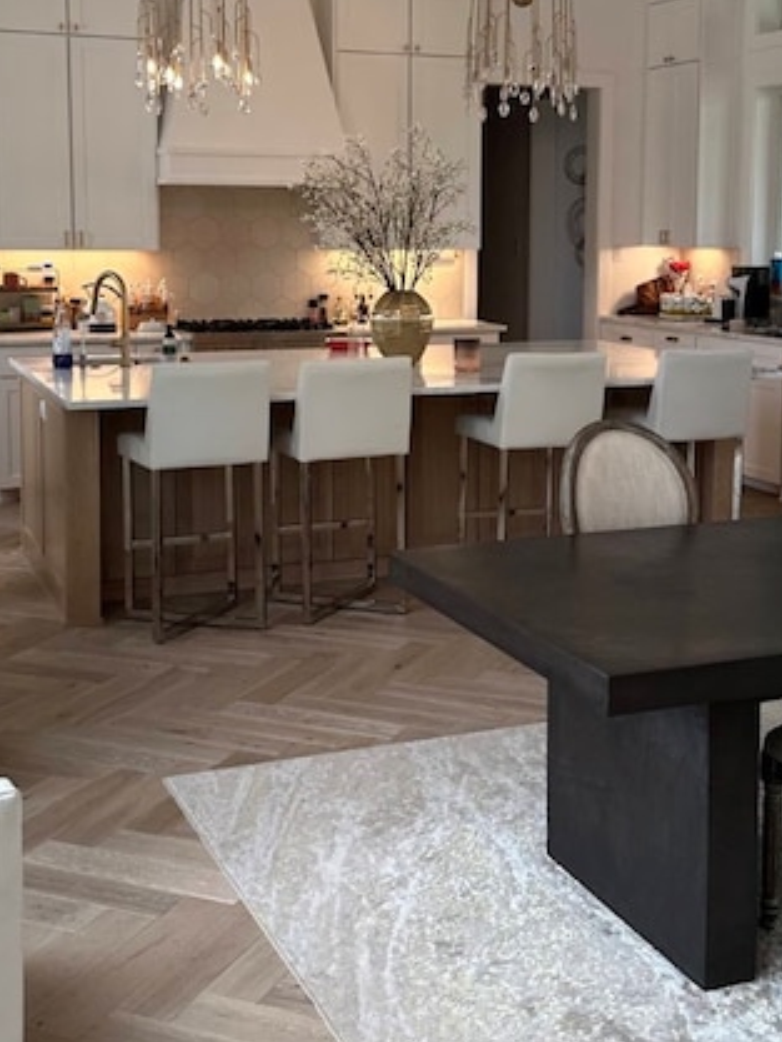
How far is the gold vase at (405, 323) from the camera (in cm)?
551.6
